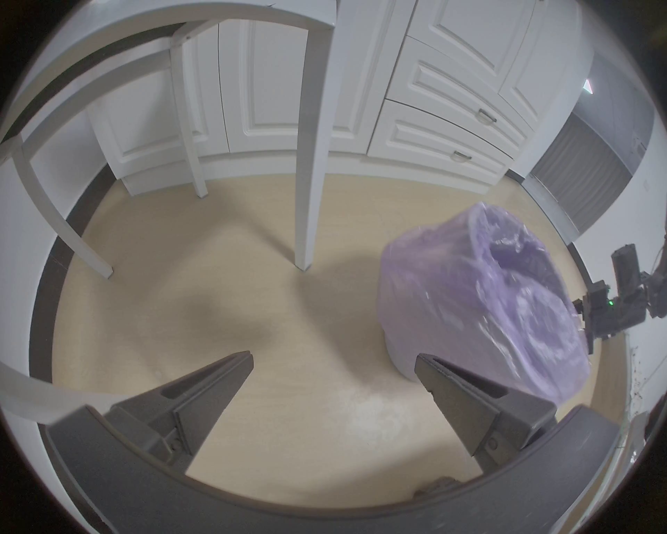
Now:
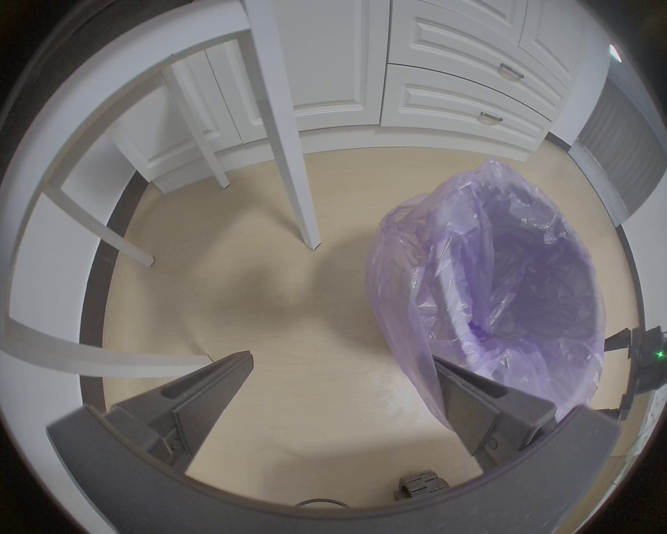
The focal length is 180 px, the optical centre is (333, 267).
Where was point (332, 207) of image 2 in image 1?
[321, 229]
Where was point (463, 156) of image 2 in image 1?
[434, 189]
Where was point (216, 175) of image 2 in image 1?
[195, 182]
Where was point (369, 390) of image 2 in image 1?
[373, 413]
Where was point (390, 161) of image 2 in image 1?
[372, 189]
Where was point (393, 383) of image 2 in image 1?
[395, 403]
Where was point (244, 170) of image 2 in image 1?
[224, 181]
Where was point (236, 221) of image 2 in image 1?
[215, 235]
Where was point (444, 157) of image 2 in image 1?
[418, 189]
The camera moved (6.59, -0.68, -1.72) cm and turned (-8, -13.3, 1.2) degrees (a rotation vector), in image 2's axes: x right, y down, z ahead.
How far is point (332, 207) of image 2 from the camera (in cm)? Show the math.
Same point in image 1: (321, 229)
Lens distortion: small
Corrected for the turn = (321, 229) rotated by (8, 13.3, -1.2) degrees = (362, 201)
Disparity in x = 362 - 332 = 30 px
Pixels from centre = 362 - 333 = 29 px
Depth = (focal length × move right - pixels from centre × move ahead) / disparity = (180 × 6.59 - 29 × (-1.72)) / 30 = (1186.2 - (-49.88)) / 30 = 1236.08 / 30 = 41.2 cm
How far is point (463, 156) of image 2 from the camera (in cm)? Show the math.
Same point in image 1: (434, 189)
Lens distortion: too large to triangulate
Estimated depth ≈ 50.4 cm
